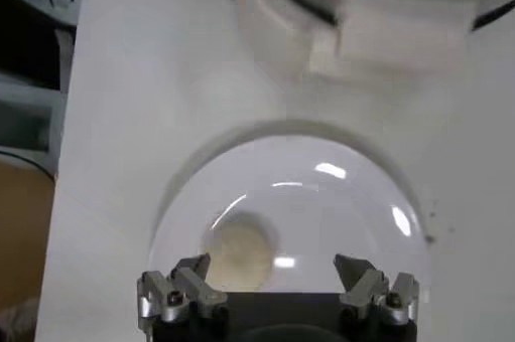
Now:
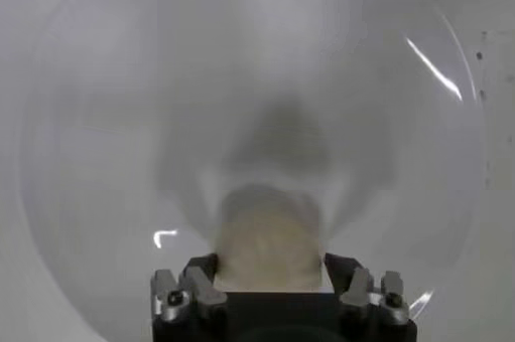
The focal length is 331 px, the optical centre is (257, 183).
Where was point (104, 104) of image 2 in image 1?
[203, 228]
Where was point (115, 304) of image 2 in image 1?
out of view
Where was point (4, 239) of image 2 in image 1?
[130, 307]
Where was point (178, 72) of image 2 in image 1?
[251, 211]
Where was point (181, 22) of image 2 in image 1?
[256, 183]
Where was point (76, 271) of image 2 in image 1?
hidden
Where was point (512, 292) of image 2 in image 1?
out of view
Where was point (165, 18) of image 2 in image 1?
[247, 181]
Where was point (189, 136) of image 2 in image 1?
[253, 250]
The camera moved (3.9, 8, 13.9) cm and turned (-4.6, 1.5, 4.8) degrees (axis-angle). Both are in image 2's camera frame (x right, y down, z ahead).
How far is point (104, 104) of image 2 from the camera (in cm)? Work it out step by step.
In image 1: (203, 228)
Lens distortion: small
Without the rotation = (203, 228) rotated by (4.6, -1.5, -4.8) degrees = (197, 206)
Disparity in y = 206 - 104 = 102 px
Pixels from centre = 206 - 183 = 23 px
Depth = (focal length · move down - pixels from centre · move ahead) / disparity = (331 · 8 - 23 · 13.9) / 102 = (2648 - 319.7) / 102 = 2328.3 / 102 = 22.8 cm
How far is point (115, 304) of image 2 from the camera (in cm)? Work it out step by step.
In image 1: out of view, so can't triangulate
Estimated depth ≈ 23.9 cm
